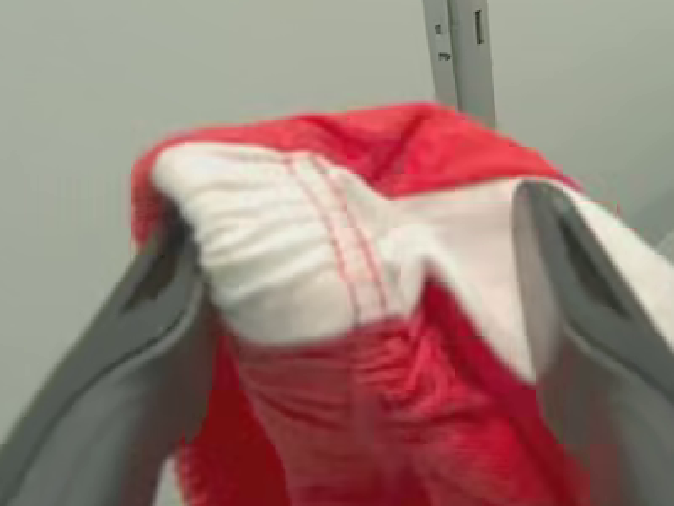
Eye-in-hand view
What depth would a depth sensor at the camera report for the point at (x=125, y=75)? Answer in a sentence. Answer: The point at (x=125, y=75) lies at roughly 60.3 centimeters from the camera.
nearer the camera? the waistband at (x=299, y=253) or the point at (x=64, y=402)
Answer in a sentence. Answer: Between the waistband at (x=299, y=253) and the point at (x=64, y=402), the one closer to the camera is the point at (x=64, y=402).
Give me the range from the camera to the point at (x=167, y=267). Answer in a sentence. Answer: The distance from the camera to the point at (x=167, y=267) is 9.6 centimeters.
